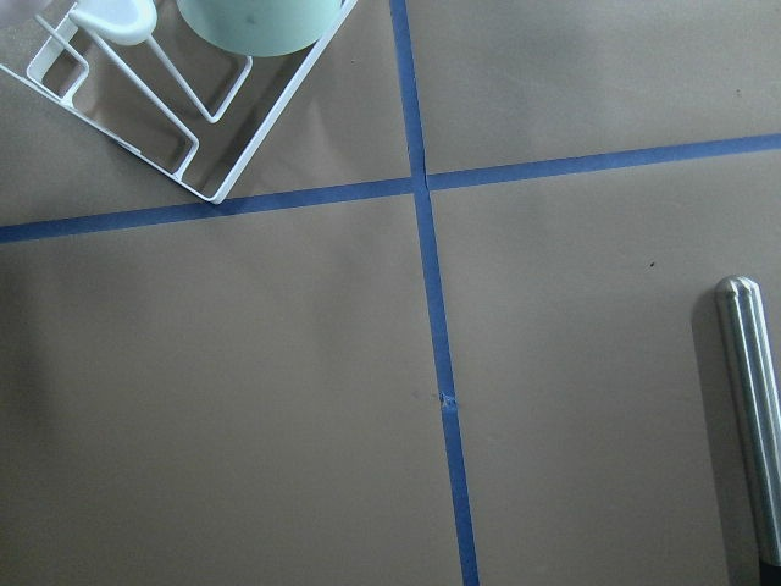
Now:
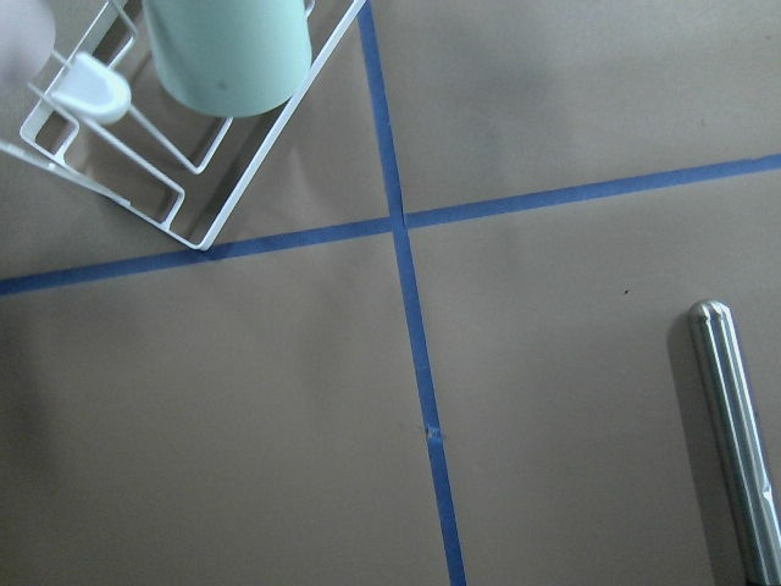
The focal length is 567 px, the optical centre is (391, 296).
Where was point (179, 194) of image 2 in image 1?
[193, 144]
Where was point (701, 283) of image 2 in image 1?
[729, 259]
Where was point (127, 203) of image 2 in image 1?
[137, 151]
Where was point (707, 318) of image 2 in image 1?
[735, 293]
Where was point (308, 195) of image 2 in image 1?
[327, 151]
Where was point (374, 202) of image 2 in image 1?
[395, 161]
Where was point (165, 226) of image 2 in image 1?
[177, 176]
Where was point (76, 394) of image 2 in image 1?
[78, 349]
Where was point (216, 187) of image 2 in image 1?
[232, 138]
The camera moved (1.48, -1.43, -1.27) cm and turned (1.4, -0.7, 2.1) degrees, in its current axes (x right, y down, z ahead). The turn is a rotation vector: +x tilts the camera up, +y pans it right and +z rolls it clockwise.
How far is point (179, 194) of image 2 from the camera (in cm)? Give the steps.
Same point in image 1: (193, 144)
Lens distortion: small
Without the rotation = (193, 144) rotated by (-1.4, 0.7, -2.1) degrees = (197, 166)
Disparity in y = 166 - 194 = -28 px
Pixels from centre = 166 - 296 = -130 px
Depth = (focal length * move down - pixels from centre * move ahead) / disparity = (567 * (-1.43) - (-130) * (-1.27)) / (-28) = (-810.81 - 165.1) / (-28) = -975.91 / (-28) = 34.9 cm
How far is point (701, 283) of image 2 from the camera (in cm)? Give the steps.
Same point in image 1: (729, 259)
Lens distortion: small
Without the rotation = (729, 259) rotated by (-1.4, 0.7, -2.1) degrees = (737, 260)
Disparity in x = 737 - 701 = 36 px
Pixels from centre = 737 - 391 = 346 px
Depth = (focal length * move right - pixels from centre * move ahead) / disparity = (567 * 1.48 - 346 * (-1.27)) / 36 = (839.16 - (-439.42)) / 36 = 1278.58 / 36 = 35.5 cm
